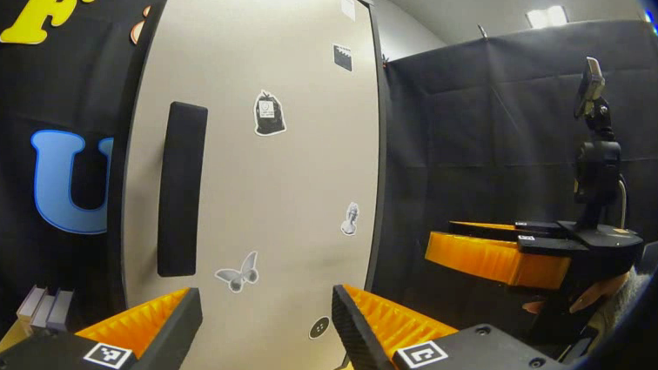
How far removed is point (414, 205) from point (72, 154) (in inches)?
48.29

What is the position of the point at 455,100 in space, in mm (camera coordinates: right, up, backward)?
(565, 384, -1066)

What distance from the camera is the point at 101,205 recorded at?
22.30 inches

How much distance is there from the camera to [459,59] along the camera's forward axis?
3.373ft

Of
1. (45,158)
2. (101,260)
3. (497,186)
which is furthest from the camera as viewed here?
(497,186)

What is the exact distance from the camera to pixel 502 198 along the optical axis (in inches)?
35.67

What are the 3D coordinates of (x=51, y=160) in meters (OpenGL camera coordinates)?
(-0.714, 0.049, -0.454)

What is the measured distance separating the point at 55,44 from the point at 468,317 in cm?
175.7

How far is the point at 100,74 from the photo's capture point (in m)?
0.536

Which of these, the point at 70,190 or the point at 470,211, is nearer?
the point at 70,190

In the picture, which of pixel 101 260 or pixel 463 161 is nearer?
pixel 101 260

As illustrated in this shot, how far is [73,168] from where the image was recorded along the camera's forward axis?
19.88 inches

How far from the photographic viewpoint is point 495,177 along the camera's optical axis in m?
0.941

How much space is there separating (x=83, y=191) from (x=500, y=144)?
1390 millimetres

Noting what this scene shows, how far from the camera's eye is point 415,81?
1.183 meters

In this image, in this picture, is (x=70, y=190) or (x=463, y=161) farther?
(x=463, y=161)

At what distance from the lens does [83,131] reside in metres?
0.518

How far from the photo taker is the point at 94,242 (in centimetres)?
54.7

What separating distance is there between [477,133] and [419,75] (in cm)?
41.8

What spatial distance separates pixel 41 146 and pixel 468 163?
4.744 ft

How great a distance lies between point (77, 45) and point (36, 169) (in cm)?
44.3

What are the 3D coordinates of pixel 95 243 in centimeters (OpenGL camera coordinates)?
(-61.9, -20.9, -54.9)

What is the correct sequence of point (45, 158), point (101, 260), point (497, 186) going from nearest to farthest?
point (45, 158)
point (101, 260)
point (497, 186)
